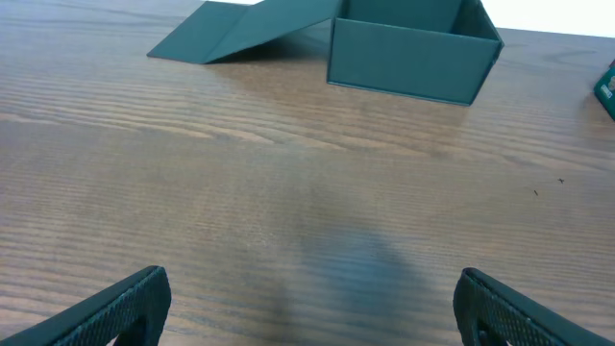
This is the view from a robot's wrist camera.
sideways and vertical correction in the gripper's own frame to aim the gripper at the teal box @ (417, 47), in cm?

Right by 11.9 centimetres, up by 4.6 centimetres

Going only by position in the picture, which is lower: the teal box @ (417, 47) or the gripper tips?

The gripper tips

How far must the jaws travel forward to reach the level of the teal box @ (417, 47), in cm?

About 29.8 centimetres

